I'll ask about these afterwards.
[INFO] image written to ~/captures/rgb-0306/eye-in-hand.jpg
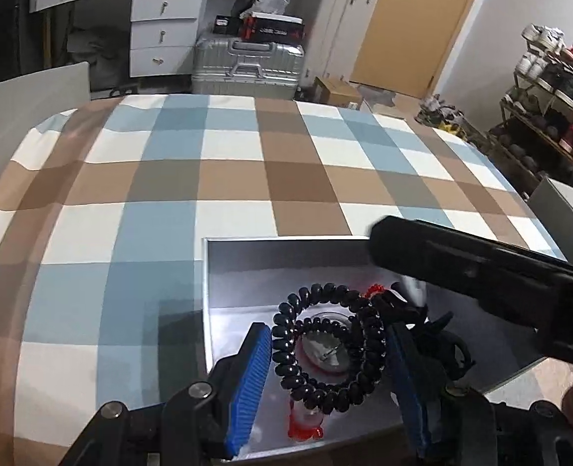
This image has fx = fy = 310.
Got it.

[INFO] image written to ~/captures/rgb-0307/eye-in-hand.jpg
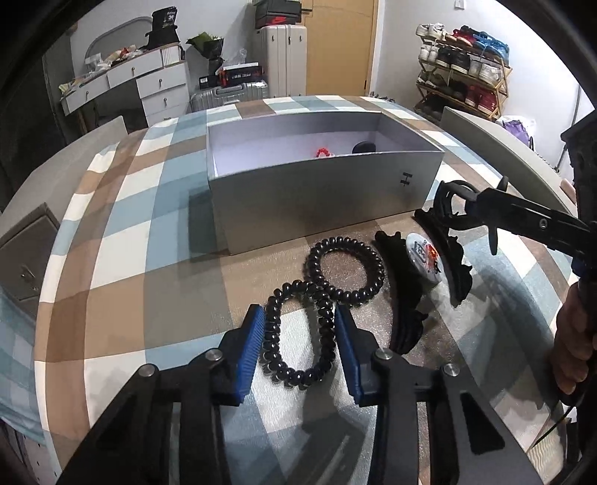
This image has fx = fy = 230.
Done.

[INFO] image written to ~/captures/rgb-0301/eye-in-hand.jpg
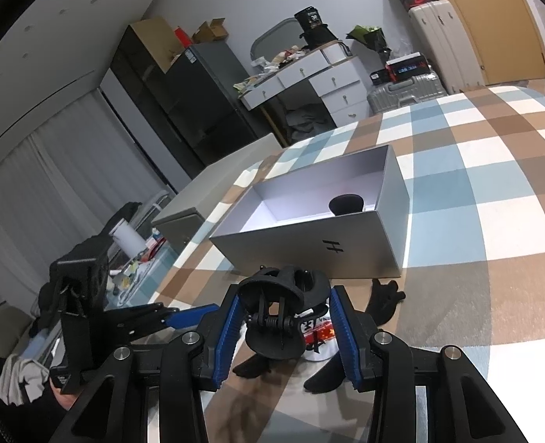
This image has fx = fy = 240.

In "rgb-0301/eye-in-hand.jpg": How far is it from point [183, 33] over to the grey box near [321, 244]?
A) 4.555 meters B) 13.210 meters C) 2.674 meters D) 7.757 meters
C) 2.674 meters

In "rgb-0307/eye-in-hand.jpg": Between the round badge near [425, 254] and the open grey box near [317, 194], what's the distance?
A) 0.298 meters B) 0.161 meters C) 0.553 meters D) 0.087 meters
D) 0.087 meters

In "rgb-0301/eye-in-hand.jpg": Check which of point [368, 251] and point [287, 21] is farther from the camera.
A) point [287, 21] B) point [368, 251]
A) point [287, 21]

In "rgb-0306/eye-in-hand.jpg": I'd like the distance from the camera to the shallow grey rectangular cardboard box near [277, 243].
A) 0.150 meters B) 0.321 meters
A) 0.150 meters

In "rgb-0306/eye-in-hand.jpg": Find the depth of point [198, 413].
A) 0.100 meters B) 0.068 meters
B) 0.068 meters

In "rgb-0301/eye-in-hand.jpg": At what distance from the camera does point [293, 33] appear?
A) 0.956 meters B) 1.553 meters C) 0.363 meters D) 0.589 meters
B) 1.553 meters

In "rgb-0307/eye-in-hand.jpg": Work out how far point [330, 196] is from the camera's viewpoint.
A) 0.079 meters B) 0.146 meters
B) 0.146 meters

